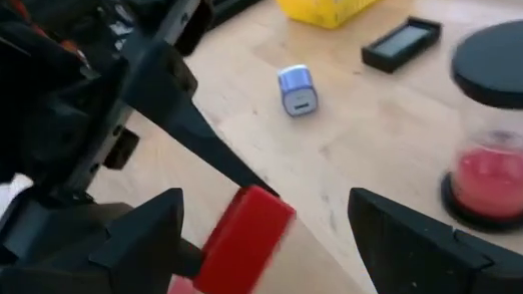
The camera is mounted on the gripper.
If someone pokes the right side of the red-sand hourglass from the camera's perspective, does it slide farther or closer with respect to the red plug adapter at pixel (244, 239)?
closer
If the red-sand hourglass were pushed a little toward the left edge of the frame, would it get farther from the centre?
no
